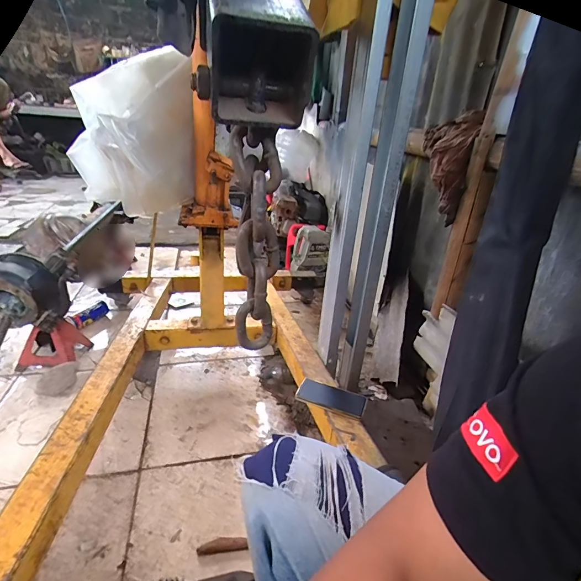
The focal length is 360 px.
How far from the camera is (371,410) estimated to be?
3.174 feet

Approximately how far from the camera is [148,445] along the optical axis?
0.91m

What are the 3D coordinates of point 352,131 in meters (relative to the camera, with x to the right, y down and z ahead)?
(0.132, -0.336, 0.752)

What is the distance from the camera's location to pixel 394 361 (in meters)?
1.12

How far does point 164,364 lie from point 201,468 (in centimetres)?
44.3

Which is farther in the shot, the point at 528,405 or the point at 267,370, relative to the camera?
the point at 267,370

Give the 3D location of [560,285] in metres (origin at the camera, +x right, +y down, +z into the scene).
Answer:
(0.578, -0.011, 0.761)

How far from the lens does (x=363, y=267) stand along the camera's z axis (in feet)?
2.93

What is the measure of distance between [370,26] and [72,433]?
0.97 meters

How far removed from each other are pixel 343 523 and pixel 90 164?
0.91 meters

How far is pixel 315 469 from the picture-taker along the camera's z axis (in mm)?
411

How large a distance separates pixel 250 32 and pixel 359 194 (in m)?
0.58

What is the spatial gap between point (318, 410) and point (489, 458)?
2.179 feet

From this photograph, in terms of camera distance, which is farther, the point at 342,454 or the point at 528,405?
the point at 342,454

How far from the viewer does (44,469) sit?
2.126 ft

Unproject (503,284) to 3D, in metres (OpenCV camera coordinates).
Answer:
(0.373, -0.010, 0.623)

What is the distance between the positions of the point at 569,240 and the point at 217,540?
3.049 ft

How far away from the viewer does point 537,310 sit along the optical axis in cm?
81.7

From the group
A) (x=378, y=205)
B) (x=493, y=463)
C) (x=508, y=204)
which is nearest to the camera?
(x=493, y=463)

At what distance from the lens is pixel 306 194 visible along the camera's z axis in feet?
6.33

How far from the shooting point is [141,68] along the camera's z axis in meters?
0.80

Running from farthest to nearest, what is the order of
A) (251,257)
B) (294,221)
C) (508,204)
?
1. (294,221)
2. (508,204)
3. (251,257)

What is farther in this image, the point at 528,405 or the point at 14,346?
the point at 14,346
